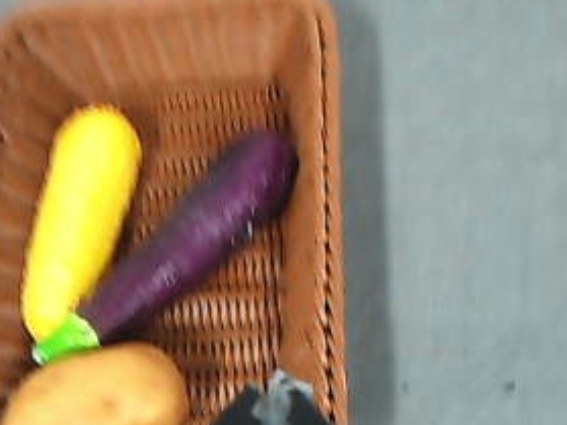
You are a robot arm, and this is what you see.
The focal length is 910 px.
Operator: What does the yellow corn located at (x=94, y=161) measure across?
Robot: I'd say 42 mm.
